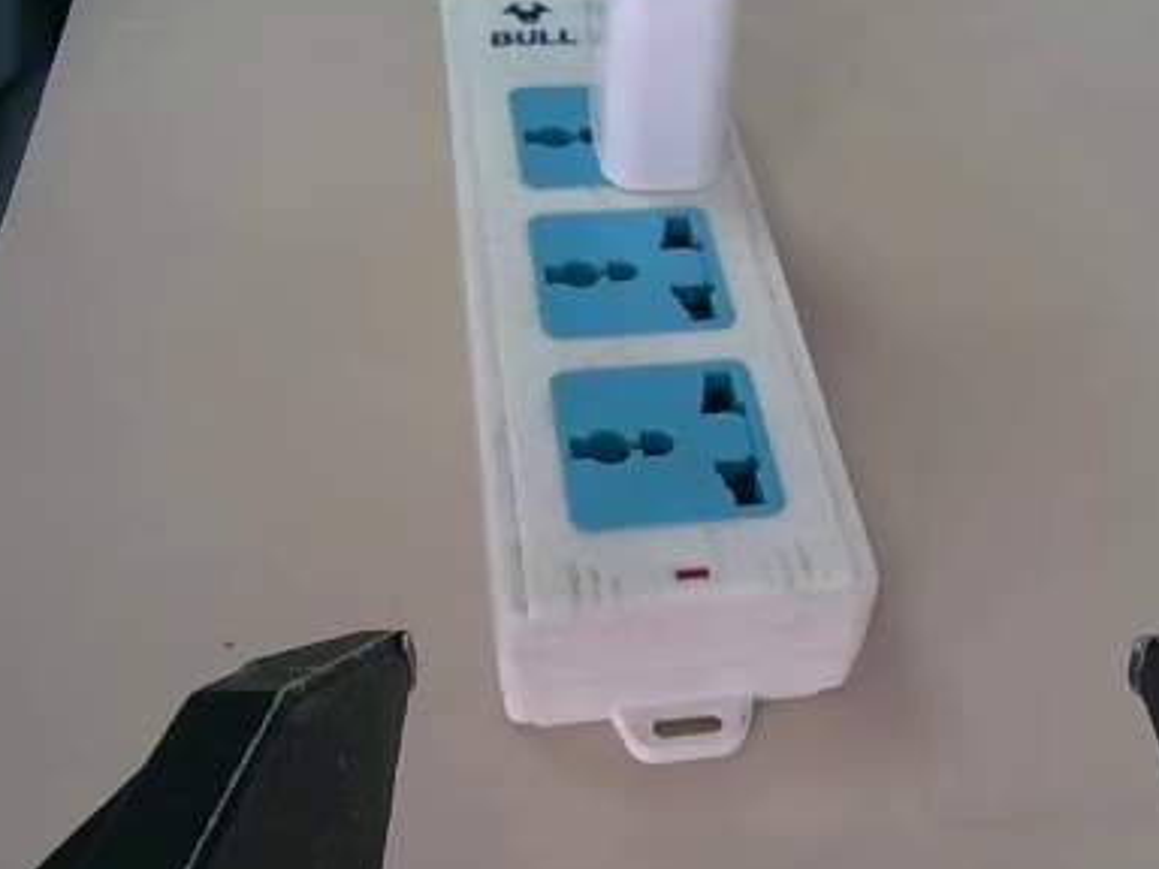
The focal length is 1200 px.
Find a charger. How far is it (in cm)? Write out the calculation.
Pixel: (662, 19)
Opposite edges: (603, 24), (730, 22)
Apparent size = √((730 - 603)² + (24 - 22)²) = 127 px
Physical size ≈ 2.2 cm
Distance from the camera = focal length · physical size / apparent size = 1200 · 2.2 / 127 = 20.8 cm
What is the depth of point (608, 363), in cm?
20.1
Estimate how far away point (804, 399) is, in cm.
19.9
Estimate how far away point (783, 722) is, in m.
0.195
